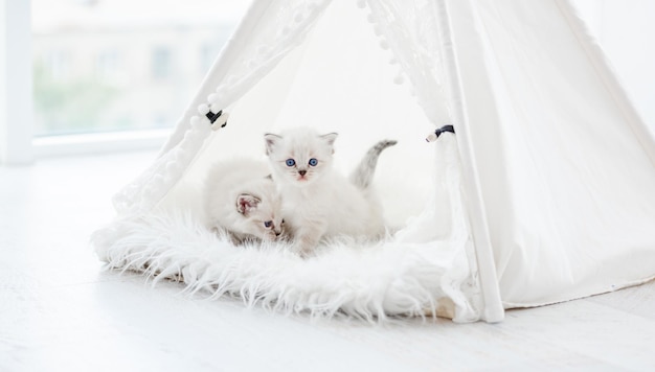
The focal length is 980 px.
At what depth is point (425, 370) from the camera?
156 centimetres

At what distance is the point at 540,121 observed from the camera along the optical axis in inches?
80.0

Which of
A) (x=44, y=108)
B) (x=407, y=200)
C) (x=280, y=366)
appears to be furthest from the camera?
(x=44, y=108)

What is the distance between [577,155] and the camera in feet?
6.80

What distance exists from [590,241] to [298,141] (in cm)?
65

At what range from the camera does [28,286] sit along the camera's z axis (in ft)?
6.86

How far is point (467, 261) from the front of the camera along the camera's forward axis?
1817 millimetres

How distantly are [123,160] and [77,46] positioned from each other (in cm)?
89

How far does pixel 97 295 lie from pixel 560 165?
99 cm

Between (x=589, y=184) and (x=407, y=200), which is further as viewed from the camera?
(x=407, y=200)

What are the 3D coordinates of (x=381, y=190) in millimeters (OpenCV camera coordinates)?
(143, 12, 2600)

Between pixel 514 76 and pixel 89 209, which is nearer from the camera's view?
pixel 514 76

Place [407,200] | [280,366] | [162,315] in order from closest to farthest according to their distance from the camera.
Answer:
[280,366] < [162,315] < [407,200]

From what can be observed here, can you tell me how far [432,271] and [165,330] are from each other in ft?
1.64

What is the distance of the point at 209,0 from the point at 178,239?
2647 mm

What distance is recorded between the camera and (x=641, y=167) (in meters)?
2.14

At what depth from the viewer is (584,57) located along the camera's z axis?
6.93 ft

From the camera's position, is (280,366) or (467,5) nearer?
(280,366)

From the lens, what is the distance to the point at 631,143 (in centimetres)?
213

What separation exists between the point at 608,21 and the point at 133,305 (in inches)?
111

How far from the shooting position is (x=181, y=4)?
460 centimetres

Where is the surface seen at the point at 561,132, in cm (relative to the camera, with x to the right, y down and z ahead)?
(49, -11, 206)

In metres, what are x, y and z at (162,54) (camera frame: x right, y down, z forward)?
(-0.77, -0.62, 4.60)
